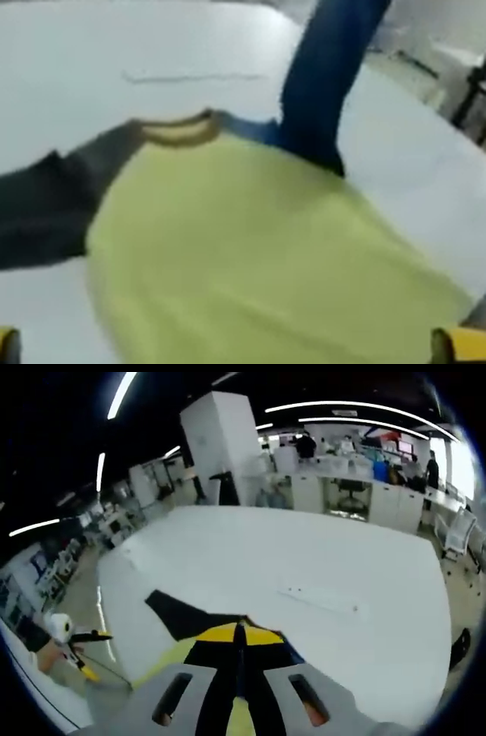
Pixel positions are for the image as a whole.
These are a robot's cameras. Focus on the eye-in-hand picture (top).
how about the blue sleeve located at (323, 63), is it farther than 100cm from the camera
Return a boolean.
False
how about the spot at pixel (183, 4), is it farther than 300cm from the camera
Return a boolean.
False
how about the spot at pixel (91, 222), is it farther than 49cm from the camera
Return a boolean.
False
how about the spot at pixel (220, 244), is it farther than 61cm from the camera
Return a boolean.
False
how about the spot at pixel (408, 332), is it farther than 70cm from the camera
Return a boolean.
False
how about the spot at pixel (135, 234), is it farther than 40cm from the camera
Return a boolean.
False
